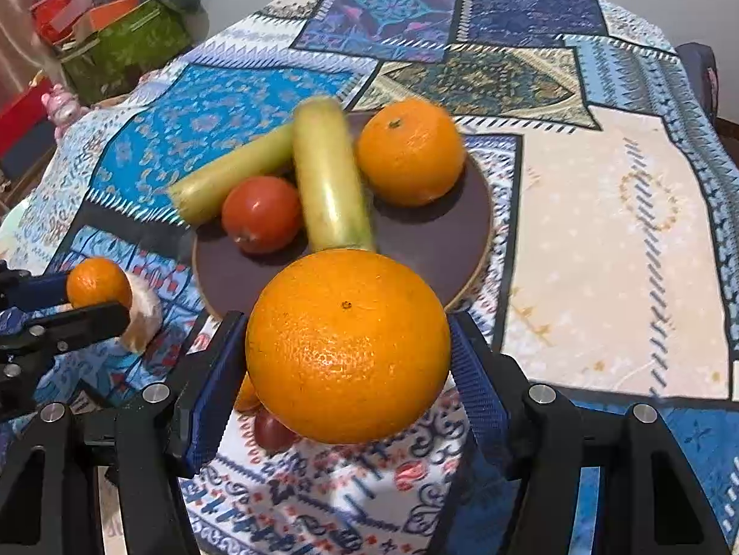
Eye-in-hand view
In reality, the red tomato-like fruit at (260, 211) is 5 centimeters wide.
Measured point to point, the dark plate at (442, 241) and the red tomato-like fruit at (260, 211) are 11 centimeters apart.
